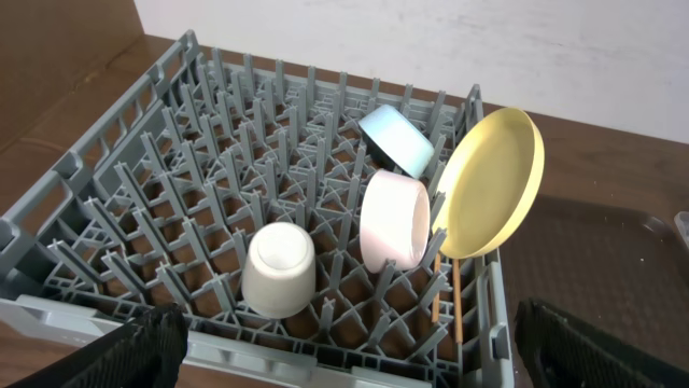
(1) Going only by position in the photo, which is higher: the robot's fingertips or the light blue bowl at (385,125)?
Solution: The light blue bowl at (385,125)
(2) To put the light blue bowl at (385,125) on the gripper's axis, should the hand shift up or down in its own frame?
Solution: Down
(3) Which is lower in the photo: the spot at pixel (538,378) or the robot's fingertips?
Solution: The spot at pixel (538,378)
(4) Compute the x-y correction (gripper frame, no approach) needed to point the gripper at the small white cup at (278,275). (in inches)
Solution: Left: 2.3 inches, then down: 4.7 inches
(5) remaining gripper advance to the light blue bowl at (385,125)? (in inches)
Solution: ~14.7 inches
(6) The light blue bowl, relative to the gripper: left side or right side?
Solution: Right
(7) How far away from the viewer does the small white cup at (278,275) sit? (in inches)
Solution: ~11.6 inches
